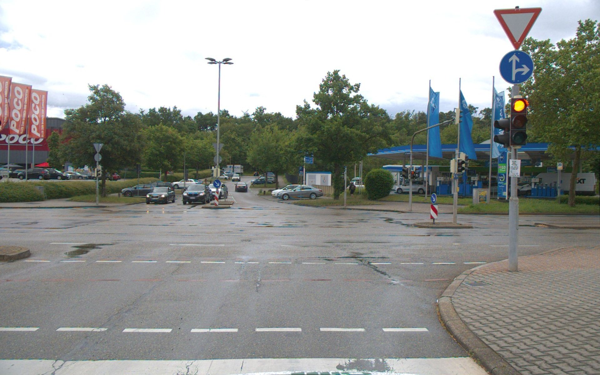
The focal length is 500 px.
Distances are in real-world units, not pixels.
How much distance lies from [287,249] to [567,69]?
28.7m

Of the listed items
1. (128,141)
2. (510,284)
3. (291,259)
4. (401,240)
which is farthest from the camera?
(128,141)

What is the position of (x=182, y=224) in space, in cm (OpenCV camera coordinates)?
(-493, 154, 2034)

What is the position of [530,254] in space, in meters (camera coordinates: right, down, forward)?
(5.30, 1.57, 11.88)

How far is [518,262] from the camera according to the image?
10226 mm

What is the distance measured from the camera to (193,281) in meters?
8.20

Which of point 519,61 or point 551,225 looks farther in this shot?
point 551,225

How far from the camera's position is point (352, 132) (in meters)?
41.2

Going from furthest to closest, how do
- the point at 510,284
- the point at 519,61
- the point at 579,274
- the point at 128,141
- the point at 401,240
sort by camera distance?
the point at 128,141 → the point at 401,240 → the point at 519,61 → the point at 579,274 → the point at 510,284

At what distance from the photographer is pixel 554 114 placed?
34.7 m

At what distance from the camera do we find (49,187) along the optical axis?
144ft

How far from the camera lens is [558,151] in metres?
34.1

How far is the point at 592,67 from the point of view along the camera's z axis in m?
32.4

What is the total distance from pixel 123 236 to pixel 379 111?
32572mm

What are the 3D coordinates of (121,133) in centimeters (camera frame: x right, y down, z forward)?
(-1559, -412, 4289)

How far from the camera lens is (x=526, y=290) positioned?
7.27 metres

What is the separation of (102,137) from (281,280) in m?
37.1

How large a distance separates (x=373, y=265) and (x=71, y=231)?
36.0 ft

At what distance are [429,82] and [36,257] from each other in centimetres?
3868

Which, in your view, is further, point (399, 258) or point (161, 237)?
point (161, 237)

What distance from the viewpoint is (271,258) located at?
36.7ft

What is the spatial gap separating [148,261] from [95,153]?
35632mm

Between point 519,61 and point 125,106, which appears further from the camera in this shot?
point 125,106
